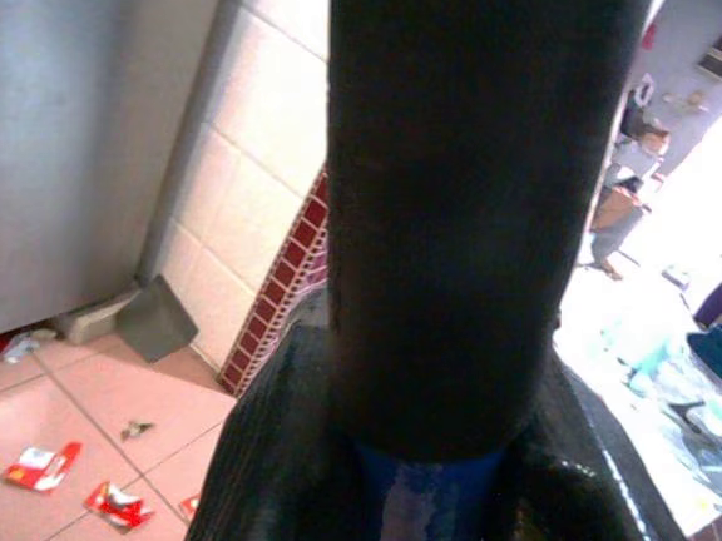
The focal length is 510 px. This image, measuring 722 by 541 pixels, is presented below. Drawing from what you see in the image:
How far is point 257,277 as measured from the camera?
106.1 cm

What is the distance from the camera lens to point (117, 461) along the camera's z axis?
92.1 centimetres

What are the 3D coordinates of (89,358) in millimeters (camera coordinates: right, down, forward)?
(-562, 183, 1058)

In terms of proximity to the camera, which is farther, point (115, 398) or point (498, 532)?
point (115, 398)

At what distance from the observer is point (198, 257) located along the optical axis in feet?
3.73

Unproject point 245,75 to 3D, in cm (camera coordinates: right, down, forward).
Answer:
(-22.3, -37.5, 97.7)

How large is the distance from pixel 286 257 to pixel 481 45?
0.97 meters

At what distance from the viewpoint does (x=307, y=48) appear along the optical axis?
2.953 feet

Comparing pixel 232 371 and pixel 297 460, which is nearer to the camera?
pixel 297 460

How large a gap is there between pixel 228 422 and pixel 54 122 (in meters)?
0.86

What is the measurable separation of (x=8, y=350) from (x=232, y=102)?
0.64 metres

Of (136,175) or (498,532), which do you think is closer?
(498,532)

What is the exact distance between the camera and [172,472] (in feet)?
3.11

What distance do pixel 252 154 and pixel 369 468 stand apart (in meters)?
1.00

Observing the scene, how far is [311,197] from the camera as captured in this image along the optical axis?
0.95 metres

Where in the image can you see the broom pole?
(461, 199)

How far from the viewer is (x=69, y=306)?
1.01m

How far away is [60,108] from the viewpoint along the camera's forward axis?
75.9 centimetres
